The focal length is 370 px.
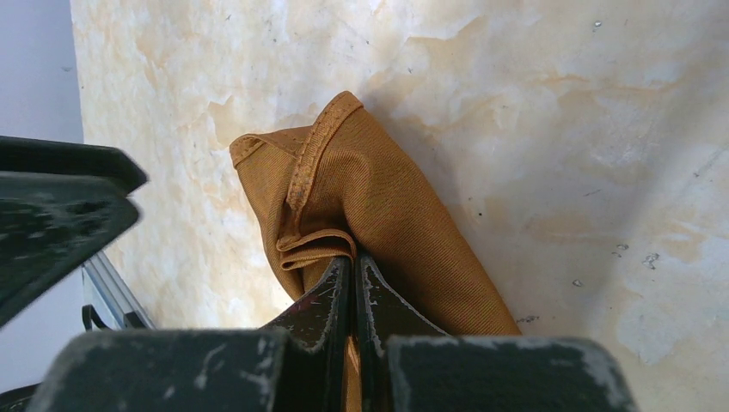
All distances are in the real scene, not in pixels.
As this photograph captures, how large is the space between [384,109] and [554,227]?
73mm

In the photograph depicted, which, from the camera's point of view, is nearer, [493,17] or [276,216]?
[493,17]

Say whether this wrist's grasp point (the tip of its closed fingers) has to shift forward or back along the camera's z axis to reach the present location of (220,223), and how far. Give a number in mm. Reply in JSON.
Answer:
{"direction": "forward", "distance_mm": 96}

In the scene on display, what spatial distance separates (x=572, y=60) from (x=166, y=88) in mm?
266

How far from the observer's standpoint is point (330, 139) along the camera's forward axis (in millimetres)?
123

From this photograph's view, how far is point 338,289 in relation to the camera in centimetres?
10.2

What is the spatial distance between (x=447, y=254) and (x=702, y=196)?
64 mm

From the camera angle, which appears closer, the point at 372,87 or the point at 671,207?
the point at 671,207

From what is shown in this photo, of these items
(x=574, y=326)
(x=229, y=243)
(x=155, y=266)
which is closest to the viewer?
(x=574, y=326)

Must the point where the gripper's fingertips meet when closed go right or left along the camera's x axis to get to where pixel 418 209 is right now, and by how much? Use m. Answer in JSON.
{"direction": "right", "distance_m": 0.021}

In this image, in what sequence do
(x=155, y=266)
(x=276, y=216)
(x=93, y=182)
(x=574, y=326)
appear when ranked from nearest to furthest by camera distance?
1. (x=93, y=182)
2. (x=574, y=326)
3. (x=276, y=216)
4. (x=155, y=266)

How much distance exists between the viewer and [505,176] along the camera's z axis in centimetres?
11.5

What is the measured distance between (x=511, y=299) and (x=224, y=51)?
194 millimetres

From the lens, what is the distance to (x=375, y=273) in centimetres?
11.6

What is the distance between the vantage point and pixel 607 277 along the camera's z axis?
101 mm

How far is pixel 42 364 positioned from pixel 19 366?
0.090 ft

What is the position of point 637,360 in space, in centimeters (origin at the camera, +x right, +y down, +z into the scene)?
(7.4, 4.1, 10.0)

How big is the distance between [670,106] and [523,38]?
4.1 cm

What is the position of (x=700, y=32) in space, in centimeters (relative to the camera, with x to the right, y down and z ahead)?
(7.4, -3.9, 8.2)

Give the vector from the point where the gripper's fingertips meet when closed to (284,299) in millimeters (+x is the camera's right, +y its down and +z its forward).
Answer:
(-41, 31, 61)

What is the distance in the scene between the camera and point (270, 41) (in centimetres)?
18.1

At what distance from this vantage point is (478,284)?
0.383 feet

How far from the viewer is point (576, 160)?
10.2 centimetres

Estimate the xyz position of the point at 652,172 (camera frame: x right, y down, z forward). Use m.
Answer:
(0.071, -0.009, 0.091)

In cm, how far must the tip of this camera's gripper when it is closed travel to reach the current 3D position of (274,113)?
8.9

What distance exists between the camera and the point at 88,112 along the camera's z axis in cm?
41.2
